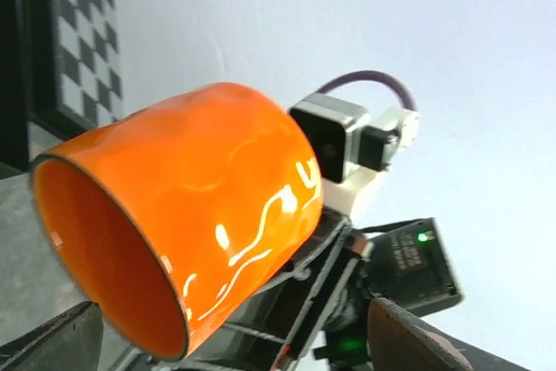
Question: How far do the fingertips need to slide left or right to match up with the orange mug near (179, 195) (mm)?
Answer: left 16

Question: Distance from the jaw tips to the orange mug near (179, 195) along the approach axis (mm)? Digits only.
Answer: 24

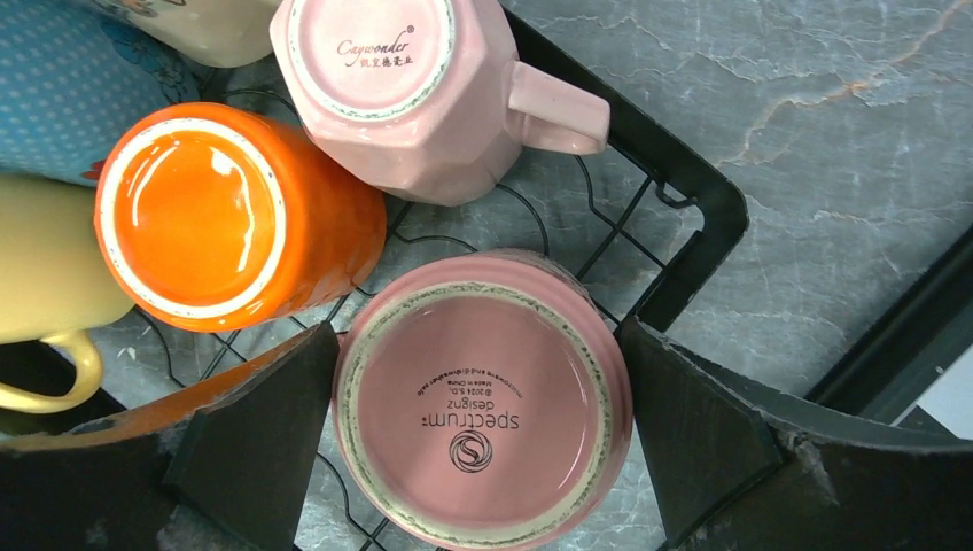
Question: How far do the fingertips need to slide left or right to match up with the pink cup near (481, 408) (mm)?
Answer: right 1

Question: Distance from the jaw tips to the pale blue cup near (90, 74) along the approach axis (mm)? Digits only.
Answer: 107

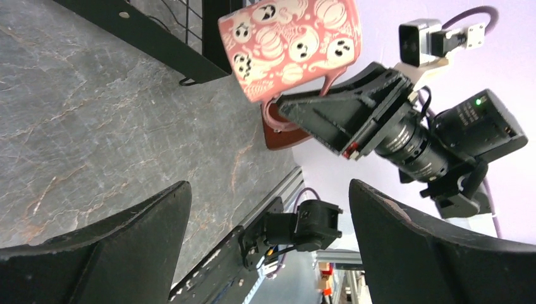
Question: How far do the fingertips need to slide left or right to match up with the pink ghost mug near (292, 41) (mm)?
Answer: right 21

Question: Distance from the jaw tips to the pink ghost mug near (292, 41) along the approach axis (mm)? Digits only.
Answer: 143

